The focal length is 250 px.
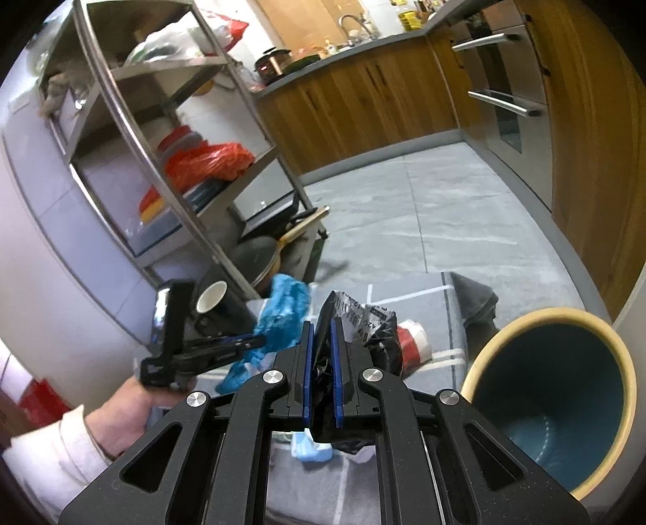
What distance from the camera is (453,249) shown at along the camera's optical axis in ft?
2.37

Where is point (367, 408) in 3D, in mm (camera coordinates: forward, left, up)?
(65, -13, -43)

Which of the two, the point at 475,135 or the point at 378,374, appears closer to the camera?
the point at 378,374

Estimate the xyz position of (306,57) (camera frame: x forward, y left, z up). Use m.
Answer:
(1.127, 0.107, 1.288)

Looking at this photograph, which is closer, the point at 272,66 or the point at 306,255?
the point at 306,255

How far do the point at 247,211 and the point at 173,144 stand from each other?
1.630 feet

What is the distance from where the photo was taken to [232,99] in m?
1.21

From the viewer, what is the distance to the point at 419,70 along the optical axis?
1.04 m

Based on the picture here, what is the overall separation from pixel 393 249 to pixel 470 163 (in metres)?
0.74

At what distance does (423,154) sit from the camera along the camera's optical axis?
4.449 feet

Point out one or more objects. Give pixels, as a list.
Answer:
- black-and-silver foil bag (363, 323)

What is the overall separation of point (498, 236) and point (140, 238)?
107.3cm

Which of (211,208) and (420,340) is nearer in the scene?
(420,340)

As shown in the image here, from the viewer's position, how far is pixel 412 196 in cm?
106.6

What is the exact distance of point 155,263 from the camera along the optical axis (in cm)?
70.2

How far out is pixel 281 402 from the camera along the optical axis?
69 millimetres

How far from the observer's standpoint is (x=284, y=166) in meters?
0.90

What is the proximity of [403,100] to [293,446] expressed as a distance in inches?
64.69
